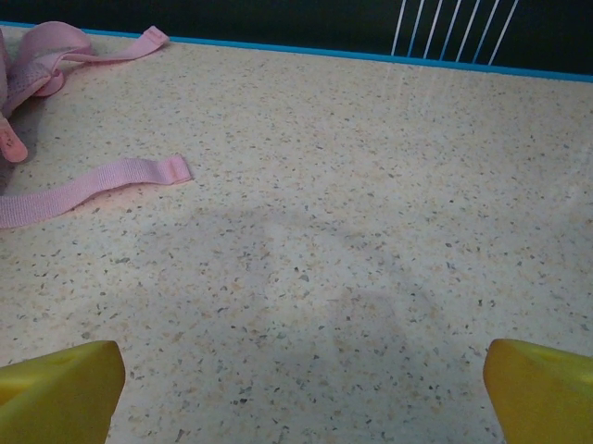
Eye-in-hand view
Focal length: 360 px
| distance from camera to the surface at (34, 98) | 0.31 meters. |
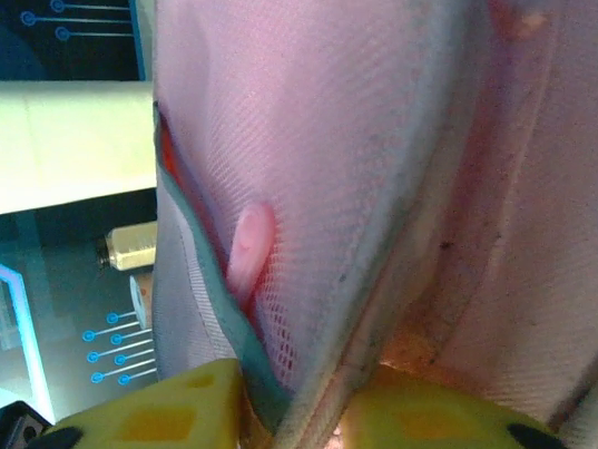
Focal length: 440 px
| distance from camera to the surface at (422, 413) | 0.07 meters. |
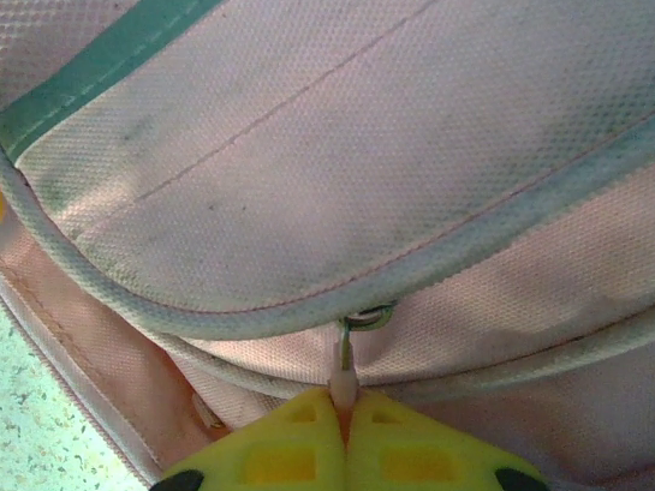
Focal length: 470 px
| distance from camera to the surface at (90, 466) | 0.18 meters. |
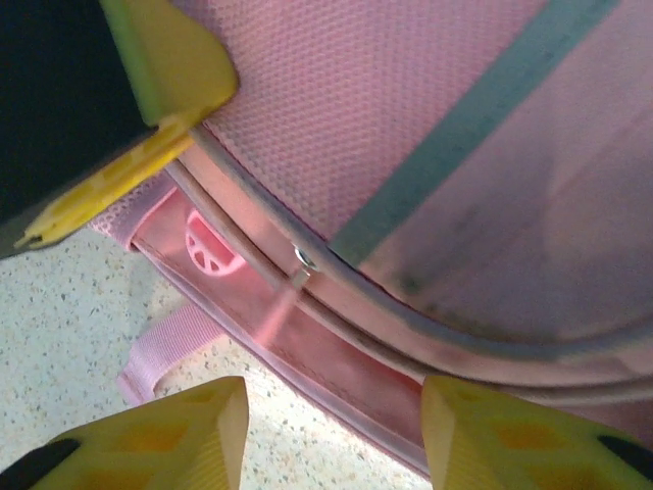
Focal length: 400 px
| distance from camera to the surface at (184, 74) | 0.08 meters. |
